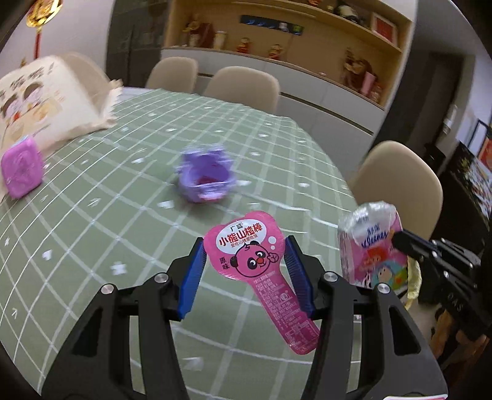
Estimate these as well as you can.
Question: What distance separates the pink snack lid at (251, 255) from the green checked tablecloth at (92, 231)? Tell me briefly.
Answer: Estimated: 183 mm.

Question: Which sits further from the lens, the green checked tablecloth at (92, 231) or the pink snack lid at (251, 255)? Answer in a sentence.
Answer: The green checked tablecloth is farther.

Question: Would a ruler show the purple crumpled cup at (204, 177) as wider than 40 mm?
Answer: Yes.

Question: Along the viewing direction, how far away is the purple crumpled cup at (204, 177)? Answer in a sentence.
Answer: The camera is 243 mm from the purple crumpled cup at (204, 177).

